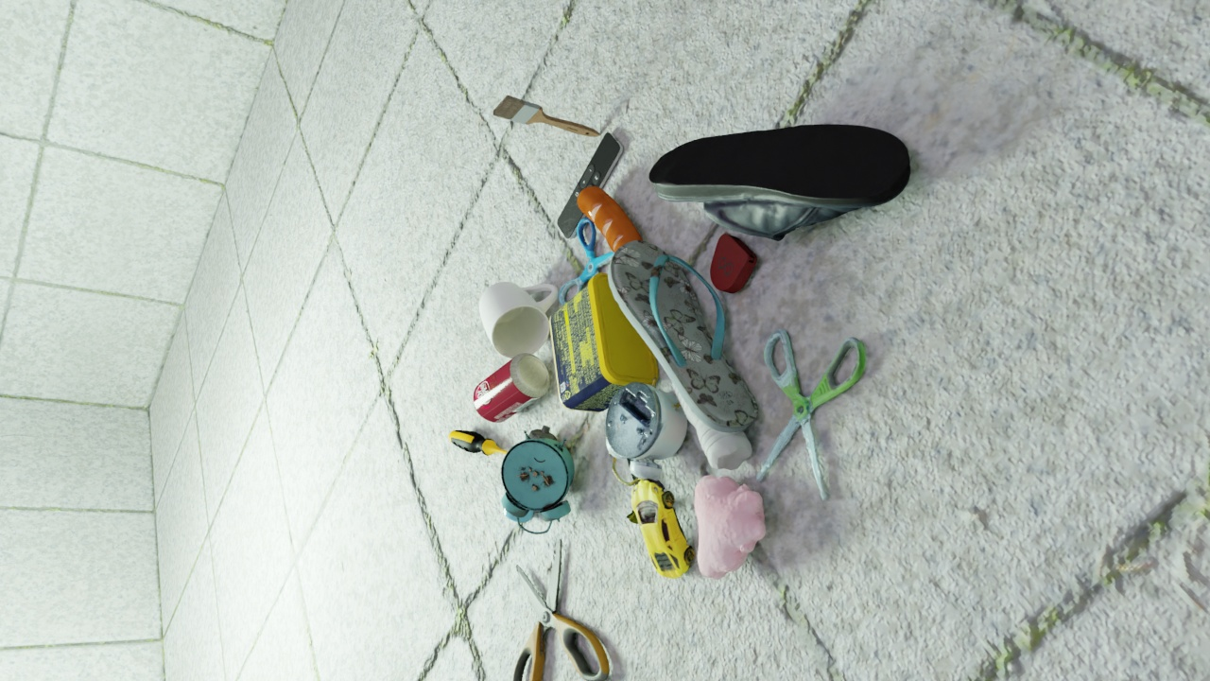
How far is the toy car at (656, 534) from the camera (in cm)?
90.4
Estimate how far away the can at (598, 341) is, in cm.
101.7
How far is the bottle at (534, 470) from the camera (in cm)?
112.2
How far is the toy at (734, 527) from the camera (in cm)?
83.1
